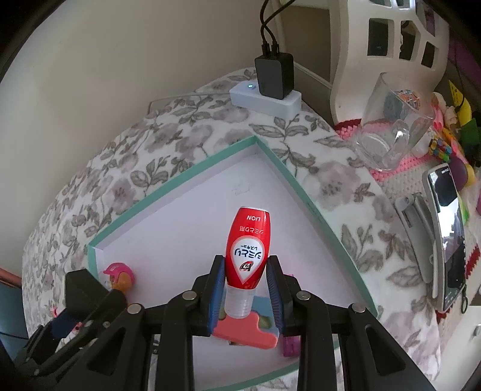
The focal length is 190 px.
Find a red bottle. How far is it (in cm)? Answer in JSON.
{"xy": [249, 235], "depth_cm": 11.1}
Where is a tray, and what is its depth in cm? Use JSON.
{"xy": [169, 238], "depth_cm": 20.8}
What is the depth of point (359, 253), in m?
0.158
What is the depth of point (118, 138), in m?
0.346
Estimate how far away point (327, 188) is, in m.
0.193
